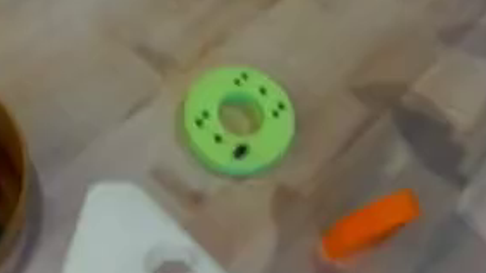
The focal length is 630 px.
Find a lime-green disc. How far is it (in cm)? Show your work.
Position in the image: (240, 151)
Endpoints: (181, 121), (293, 121)
Apparent span = 293 - 181 = 112 px
Actual span ≈ 8.9 cm
Depth = focal length * actual span / apparent span = 630 * 8.9 / 112 = 50.1 cm
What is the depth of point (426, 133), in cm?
54.2
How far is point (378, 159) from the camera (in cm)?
52.1
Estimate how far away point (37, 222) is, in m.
0.441
